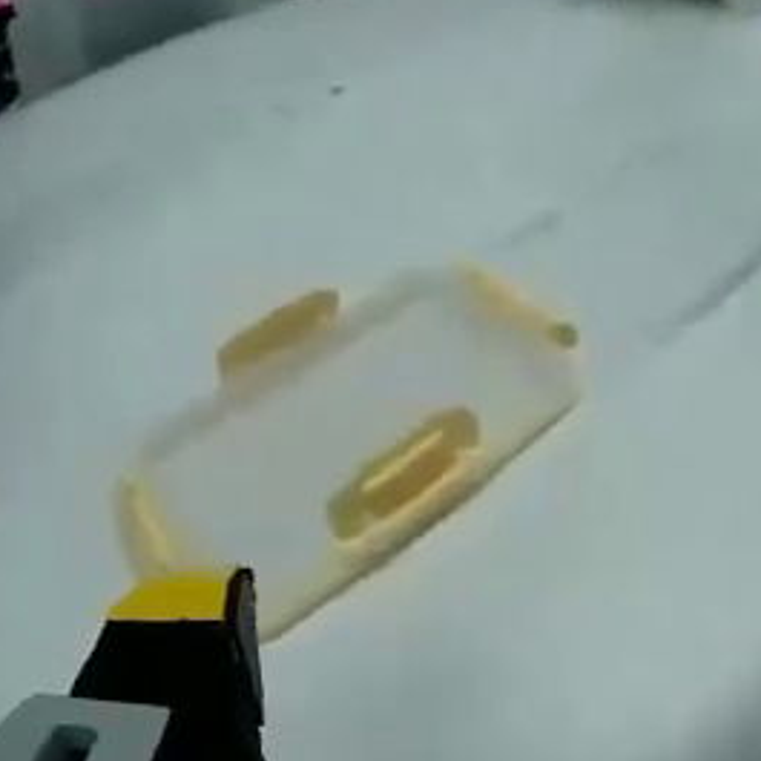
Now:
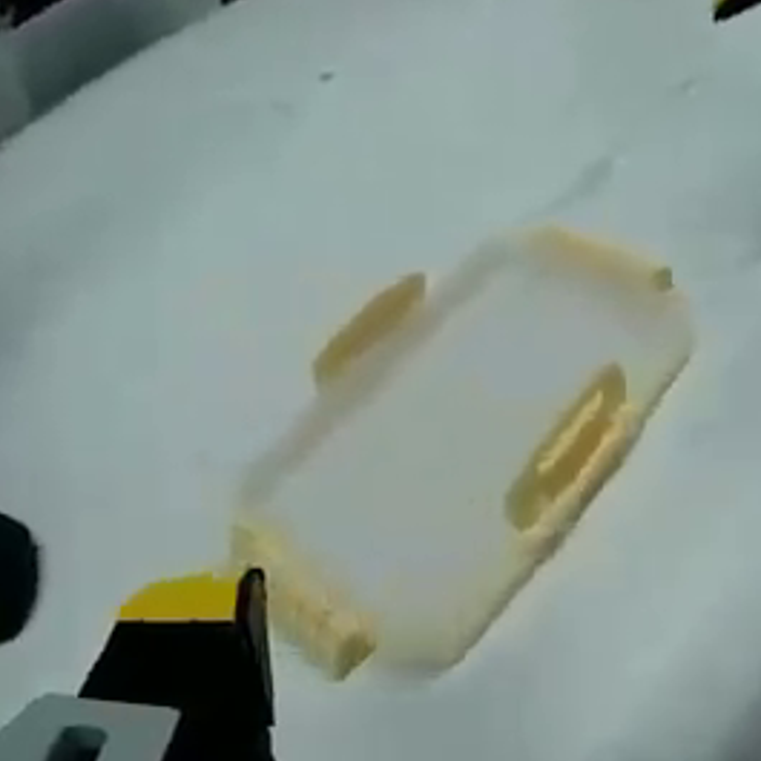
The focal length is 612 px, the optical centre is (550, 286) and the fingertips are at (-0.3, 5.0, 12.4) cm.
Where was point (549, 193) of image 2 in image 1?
[492, 236]
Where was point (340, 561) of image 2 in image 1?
[202, 530]
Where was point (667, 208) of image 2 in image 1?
[603, 268]
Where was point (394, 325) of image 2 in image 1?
[304, 334]
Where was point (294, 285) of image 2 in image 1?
[242, 281]
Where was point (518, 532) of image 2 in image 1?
[339, 541]
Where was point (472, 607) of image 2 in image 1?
[288, 602]
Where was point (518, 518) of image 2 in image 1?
[340, 527]
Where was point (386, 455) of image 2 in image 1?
[266, 448]
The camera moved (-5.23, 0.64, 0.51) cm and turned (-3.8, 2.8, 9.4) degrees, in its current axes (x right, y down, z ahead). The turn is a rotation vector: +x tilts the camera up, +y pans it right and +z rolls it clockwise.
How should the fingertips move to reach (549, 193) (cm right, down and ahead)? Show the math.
Match in image 1: (492, 236)
Lens distortion: small
Corrected for the turn = (492, 236) rotated by (3.8, -2.8, -9.4) degrees = (450, 207)
Parallax in x = 450 - 549 = -99 px
Pixels from centre = 450 - 550 = -100 px
Depth = (focal length * move right - pixels from centre * move ahead) / parallax = (612 * (-5.23) - (-100) * 0.51) / (-99) = (-3200.76 - (-51)) / (-99) = -3149.76 / (-99) = 31.8 cm
Right of the camera = (x - centre x) * depth / focal length = (549 - 550) * 31.8 / 612 = -0.1 cm
Down from the camera = (y - centre y) * depth / focal length = (193 - 286) * 31.8 / 612 = -4.8 cm
Offset = (right, down, depth) - fingertips = (-0.1, -4.8, 31.8) - (-0.3, 5.0, 12.4) = (0.2, -9.8, 19.4) cm
Would the fingertips close on that exact spot? no
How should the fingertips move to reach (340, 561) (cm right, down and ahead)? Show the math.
Match in image 1: (202, 530)
Lens distortion: too large to triangulate
Depth ~ 18.6 cm
Right of the camera ~ -7.2 cm
Down from the camera ~ 9.4 cm
Offset = (right, down, depth) - fingertips = (-7.2, 9.4, 18.6) - (-0.3, 5.0, 12.4) = (-6.9, 4.4, 6.2) cm
Would the fingertips close on that exact spot? no
